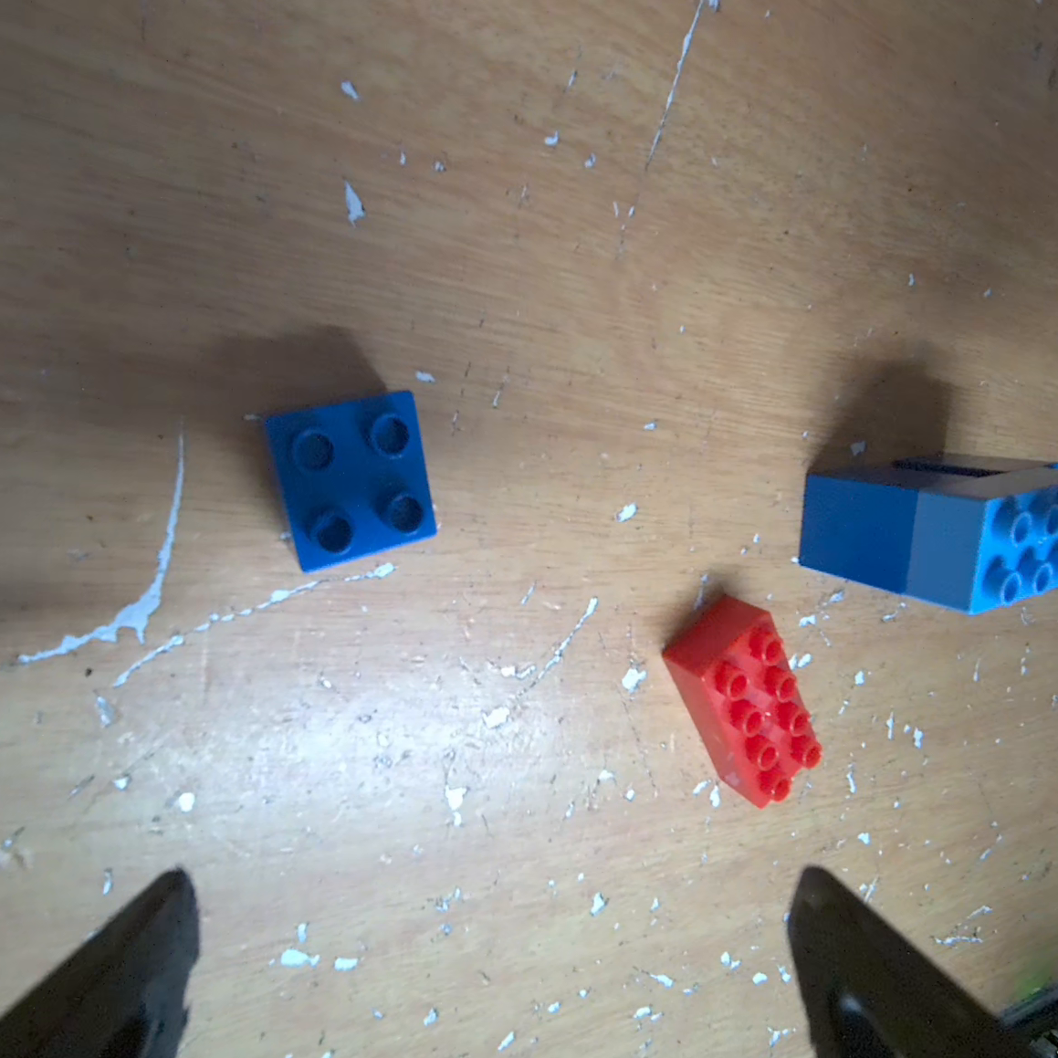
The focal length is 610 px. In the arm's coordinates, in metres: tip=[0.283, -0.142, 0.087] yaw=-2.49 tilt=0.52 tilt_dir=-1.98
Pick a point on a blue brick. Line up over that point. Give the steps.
Blue brick: pixel (346, 450)
Spot straight below the gripper: (345, 691)
Gap right in the image ≈ -0.003 m
Gap up in the image ≈ 0.061 m
Image right, in the arm's axes = (cos(yaw), sin(yaw)) = (cos(-2.49), sin(-2.49)) = (-0.795, -0.606)
Image up, in the arm's axes = (-sin(yaw), cos(yaw)) = (0.606, -0.795)
Move = gap right × image right + gap up × image up = -0.003 × (-0.795, -0.606) + 0.061 × (0.606, -0.795) = (0.039, -0.047) m
Goal = tip + move = (0.283, -0.142) + (0.039, -0.047) = (0.322, -0.189) m
Distance to move = √(0.039² + (-0.047)²) = 0.061 m
Lined up already (within 0.02 m)? 0.061 ≥ 0.02, so no
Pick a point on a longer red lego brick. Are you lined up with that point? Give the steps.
Longer red lego brick: pixel (736, 683)
Spot straight below the gripper: (345, 691)
Gap right in the image ≈ 0.121 m
Gap up in the image ≈ -0.013 m
Image right, in the arm's axes = (cos(yaw), sin(yaw)) = (cos(-2.49), sin(-2.49)) = (-0.795, -0.606)
Image up, in the arm's axes = (-sin(yaw), cos(yaw)) = (0.606, -0.795)
Move = gap right × image right + gap up × image up = 0.121 × (-0.795, -0.606) + (-0.013) × (0.606, -0.795) = (-0.104, -0.063) m
Goal = tip + move = (0.283, -0.142) + (-0.104, -0.063) = (0.179, -0.205) m
Distance to move = √((-0.104)² + (-0.063)²) = 0.122 m
Lined up (within 0.02 m)? 0.122 ≥ 0.02, so no
